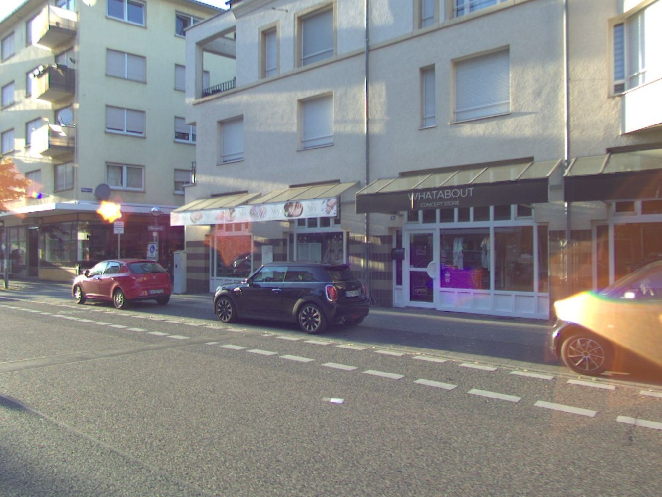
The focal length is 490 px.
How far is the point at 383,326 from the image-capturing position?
436 inches

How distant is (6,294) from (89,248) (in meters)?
10.4

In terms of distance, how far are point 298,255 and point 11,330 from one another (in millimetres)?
9027

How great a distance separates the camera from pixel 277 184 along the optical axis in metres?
16.5

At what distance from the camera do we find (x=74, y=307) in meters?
14.8

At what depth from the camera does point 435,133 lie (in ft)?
43.5

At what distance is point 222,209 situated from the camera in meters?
16.1

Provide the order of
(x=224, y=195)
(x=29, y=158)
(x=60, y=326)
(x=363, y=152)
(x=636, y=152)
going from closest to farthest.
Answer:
(x=60, y=326)
(x=636, y=152)
(x=363, y=152)
(x=224, y=195)
(x=29, y=158)

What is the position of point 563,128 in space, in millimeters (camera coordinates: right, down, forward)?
(5177, -2618, 11579)

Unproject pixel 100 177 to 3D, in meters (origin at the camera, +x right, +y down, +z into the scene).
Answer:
(-12.49, -3.72, 25.22)

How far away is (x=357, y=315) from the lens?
10134 mm

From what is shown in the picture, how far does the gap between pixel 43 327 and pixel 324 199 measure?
7649mm

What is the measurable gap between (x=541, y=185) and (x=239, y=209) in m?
8.87

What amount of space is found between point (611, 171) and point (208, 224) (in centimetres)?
1163

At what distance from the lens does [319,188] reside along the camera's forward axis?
1545cm

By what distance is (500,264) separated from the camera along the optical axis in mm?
12759

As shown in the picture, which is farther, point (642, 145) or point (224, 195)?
point (224, 195)

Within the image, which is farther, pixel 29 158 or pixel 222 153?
pixel 29 158

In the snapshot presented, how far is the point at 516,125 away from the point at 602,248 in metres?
3.28

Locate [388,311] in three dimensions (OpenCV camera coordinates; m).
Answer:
(1.50, 1.67, 13.47)

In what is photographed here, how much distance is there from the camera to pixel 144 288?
13656 mm

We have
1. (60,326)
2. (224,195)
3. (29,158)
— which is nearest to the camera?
(60,326)

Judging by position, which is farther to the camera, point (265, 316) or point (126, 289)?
point (126, 289)
